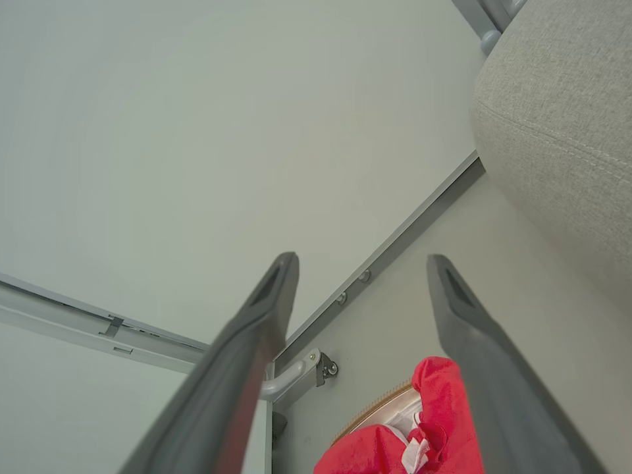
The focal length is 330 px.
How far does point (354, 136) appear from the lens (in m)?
0.61

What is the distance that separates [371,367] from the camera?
0.72 metres

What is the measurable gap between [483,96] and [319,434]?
2.539 ft

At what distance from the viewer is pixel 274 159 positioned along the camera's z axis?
0.63 meters

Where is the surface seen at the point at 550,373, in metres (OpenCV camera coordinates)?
(0.327, 0.192, 0.416)

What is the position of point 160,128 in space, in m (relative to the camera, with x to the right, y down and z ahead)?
(-0.268, -0.188, 0.586)

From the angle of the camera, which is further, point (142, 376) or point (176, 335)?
point (176, 335)

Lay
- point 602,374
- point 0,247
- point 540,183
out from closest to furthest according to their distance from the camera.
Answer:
point 540,183
point 602,374
point 0,247

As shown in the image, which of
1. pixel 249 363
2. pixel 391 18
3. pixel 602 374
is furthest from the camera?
pixel 391 18

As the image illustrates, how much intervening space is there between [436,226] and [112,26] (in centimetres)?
70.6

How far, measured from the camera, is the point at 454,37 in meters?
0.53

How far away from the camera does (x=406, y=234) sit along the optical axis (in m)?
0.83

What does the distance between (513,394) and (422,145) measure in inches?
25.14

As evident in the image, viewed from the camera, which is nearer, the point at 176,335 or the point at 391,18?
the point at 391,18

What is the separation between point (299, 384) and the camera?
0.92m

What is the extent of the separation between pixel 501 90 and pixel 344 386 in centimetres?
69.7

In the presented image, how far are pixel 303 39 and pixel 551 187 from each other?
450mm

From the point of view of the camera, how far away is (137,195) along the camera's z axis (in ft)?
2.14

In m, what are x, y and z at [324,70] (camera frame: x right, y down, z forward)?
(0.016, -0.285, 0.548)

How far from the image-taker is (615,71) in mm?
177

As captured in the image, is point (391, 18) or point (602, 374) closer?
point (602, 374)

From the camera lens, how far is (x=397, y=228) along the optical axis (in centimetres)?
74.2
